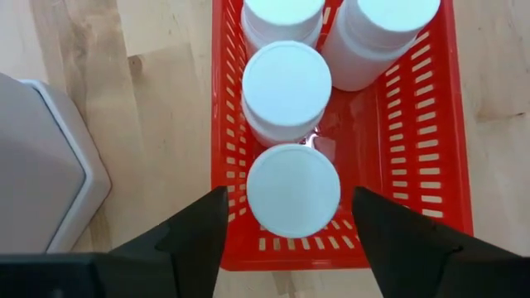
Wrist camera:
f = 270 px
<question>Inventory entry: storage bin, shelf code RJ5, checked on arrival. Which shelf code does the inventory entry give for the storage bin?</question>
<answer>The entry gives the shelf code RJ5.</answer>
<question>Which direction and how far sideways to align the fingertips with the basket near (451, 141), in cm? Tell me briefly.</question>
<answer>Estimate: 7.6 centimeters to the right.</answer>
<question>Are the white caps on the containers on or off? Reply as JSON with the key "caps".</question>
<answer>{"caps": "on"}</answer>
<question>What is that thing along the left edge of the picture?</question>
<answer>It is a pale grey and white object with a rounded corner, only partly in view, so I can't tell exactly what it is.</answer>
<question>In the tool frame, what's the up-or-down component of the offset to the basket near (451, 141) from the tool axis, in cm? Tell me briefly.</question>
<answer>1.8 centimeters up in the tool frame.</answer>
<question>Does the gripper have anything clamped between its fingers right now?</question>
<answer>It doesn't appear to be clamping anything, as its dark fingers are spread apart with a gap between them.</answer>
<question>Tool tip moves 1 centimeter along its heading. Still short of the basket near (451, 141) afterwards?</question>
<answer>Yes</answer>
